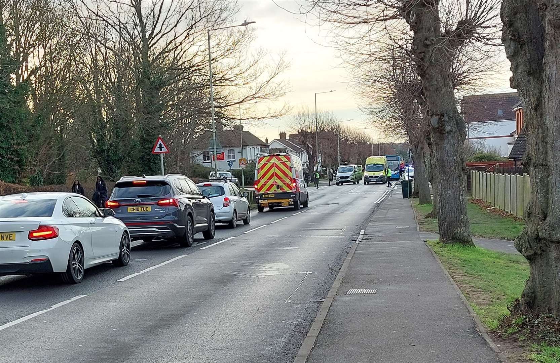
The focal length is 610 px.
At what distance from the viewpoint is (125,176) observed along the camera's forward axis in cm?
1547

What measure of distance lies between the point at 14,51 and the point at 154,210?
1484 centimetres

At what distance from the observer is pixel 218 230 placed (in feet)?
72.0

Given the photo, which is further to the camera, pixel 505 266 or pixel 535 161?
pixel 505 266

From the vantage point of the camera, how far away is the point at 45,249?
9391mm

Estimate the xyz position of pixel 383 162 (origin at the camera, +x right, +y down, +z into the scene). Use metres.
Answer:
(11.39, -2.13, 67.44)

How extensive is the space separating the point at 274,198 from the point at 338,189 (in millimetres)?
28701

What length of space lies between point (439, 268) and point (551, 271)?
15.7 feet

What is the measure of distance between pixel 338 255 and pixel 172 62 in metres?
20.6

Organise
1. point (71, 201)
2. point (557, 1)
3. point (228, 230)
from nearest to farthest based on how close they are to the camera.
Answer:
point (557, 1)
point (71, 201)
point (228, 230)

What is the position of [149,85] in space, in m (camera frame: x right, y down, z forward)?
(-6.51, -4.77, 30.58)

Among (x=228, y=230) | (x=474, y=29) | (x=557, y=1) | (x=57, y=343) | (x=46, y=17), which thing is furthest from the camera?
(x=46, y=17)

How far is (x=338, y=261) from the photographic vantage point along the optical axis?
1295 centimetres

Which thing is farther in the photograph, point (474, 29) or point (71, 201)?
point (474, 29)

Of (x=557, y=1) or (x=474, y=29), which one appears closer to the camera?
(x=557, y=1)

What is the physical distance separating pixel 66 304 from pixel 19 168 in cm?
1969

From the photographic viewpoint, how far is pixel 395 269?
10.9 meters

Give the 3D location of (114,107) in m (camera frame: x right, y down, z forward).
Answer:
(-8.18, -3.64, 30.27)

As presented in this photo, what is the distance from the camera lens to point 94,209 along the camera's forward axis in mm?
11664

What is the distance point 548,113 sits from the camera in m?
5.80

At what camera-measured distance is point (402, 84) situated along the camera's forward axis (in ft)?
77.7

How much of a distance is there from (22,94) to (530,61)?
24.0 metres

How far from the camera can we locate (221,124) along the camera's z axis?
33875mm
